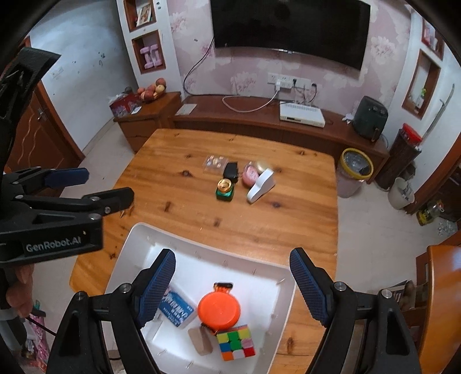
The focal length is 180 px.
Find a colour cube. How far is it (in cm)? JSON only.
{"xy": [236, 342], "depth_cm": 22.1}
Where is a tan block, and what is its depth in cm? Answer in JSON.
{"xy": [200, 339], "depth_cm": 23.6}
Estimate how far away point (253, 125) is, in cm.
110.1
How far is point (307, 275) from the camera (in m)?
0.08
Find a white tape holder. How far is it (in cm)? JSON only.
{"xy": [261, 185], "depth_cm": 39.4}
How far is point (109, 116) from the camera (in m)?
1.87
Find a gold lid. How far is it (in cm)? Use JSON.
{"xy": [225, 190], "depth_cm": 39.7}
